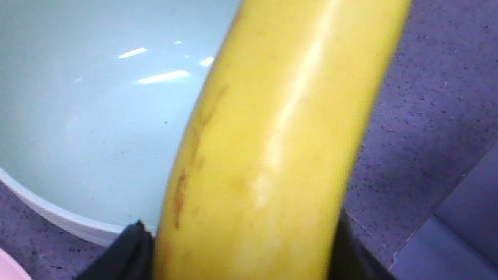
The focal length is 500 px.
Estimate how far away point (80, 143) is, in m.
0.311
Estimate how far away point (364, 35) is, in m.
0.105
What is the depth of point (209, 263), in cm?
9.6
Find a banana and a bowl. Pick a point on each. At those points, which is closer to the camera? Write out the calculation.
Banana: pixel (279, 120), depth ≈ 9.9 cm
Bowl: pixel (85, 53), depth ≈ 32.5 cm
Depths: 9.9 < 32.5
Closer to the camera: banana
